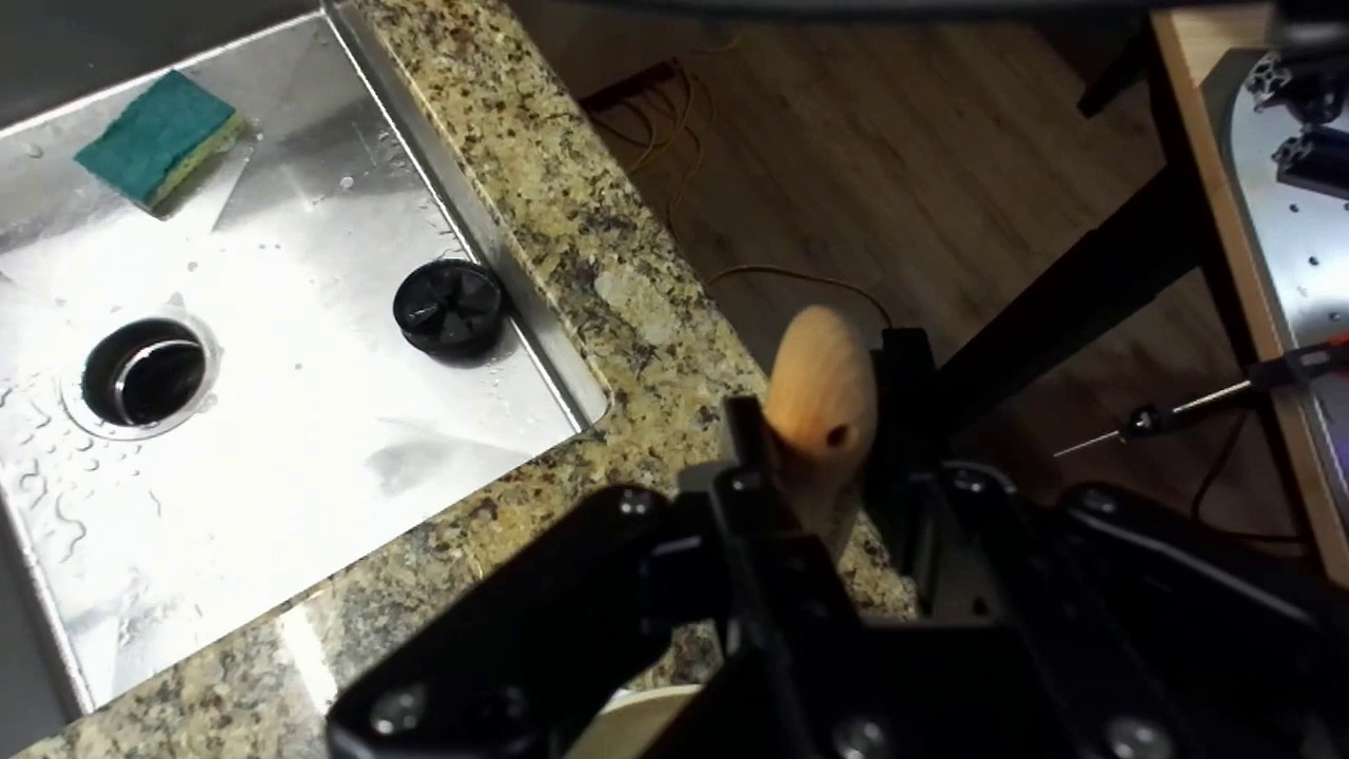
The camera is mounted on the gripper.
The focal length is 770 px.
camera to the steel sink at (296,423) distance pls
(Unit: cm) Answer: About 60cm from the camera.
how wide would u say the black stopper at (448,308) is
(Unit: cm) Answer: My estimate is 9cm.
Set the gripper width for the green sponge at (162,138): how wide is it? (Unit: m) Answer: 0.08m
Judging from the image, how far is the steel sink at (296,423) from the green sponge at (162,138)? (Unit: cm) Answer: 27cm
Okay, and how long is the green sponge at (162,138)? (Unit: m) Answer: Probably 0.11m.
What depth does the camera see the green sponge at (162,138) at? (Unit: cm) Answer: Looks like 64cm.
